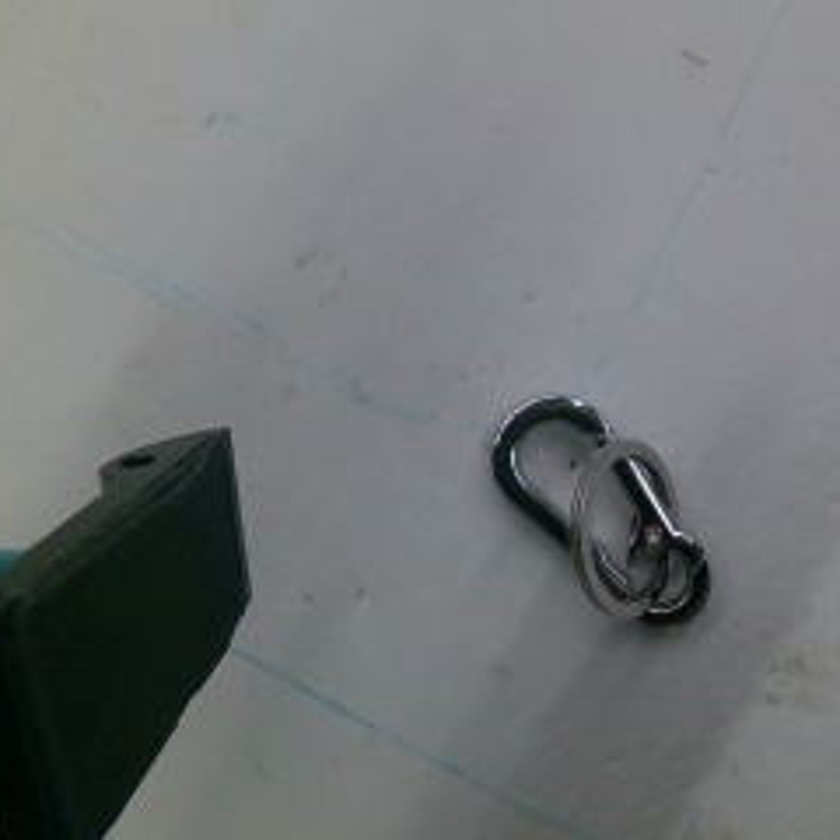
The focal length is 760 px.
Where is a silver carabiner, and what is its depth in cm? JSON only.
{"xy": [656, 603], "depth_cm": 14.1}
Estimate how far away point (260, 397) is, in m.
0.15
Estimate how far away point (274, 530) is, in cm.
14.4
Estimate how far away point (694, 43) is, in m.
0.15
